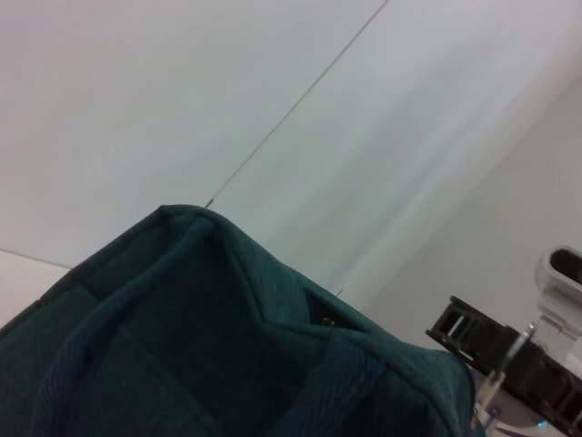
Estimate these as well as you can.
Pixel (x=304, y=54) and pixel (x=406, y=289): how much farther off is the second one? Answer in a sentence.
It's 95.8 cm deeper.

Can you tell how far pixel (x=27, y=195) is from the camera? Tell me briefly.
Close to 46.9 cm.

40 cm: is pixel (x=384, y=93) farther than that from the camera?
yes

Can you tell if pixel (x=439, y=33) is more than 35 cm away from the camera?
yes

